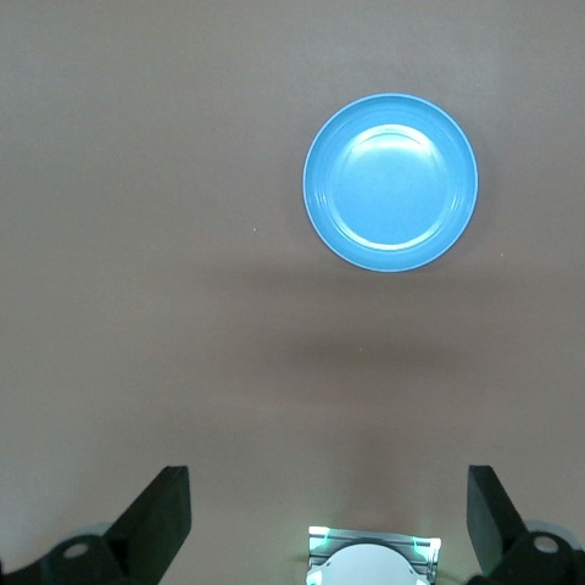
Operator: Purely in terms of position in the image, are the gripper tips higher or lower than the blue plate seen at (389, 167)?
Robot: Lower.
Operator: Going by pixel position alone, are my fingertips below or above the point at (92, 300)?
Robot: Below.
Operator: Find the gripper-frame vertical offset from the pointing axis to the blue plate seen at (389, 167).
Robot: Up by 7.0 in.
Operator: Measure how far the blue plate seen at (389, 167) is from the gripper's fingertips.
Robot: About 17.3 in.
